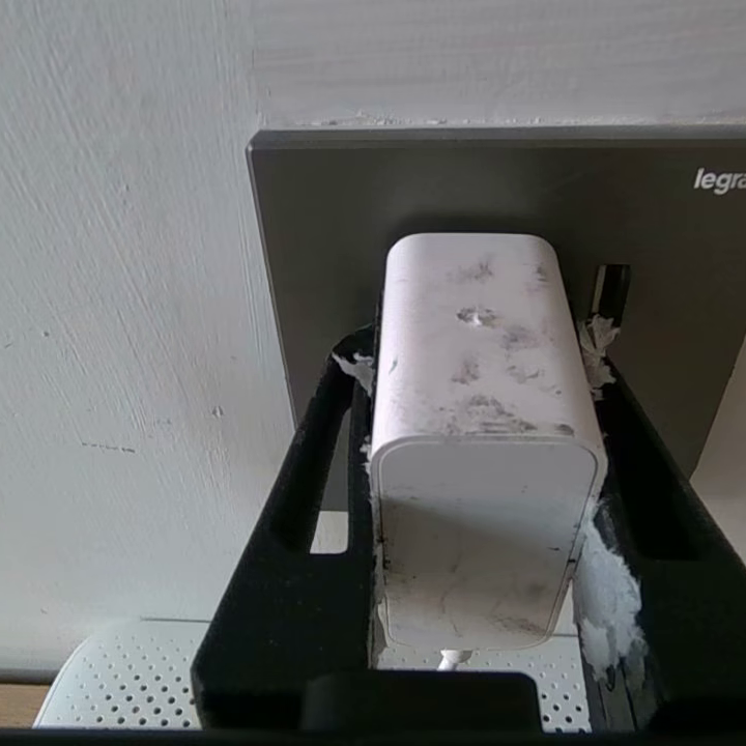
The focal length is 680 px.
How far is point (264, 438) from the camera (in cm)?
15.4
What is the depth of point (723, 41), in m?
0.10
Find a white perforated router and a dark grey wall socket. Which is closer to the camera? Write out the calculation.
White perforated router: pixel (485, 457), depth ≈ 8.5 cm
Dark grey wall socket: pixel (660, 200), depth ≈ 10.6 cm
Comparison: 8.5 < 10.6
Closer: white perforated router
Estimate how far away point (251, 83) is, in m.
0.11
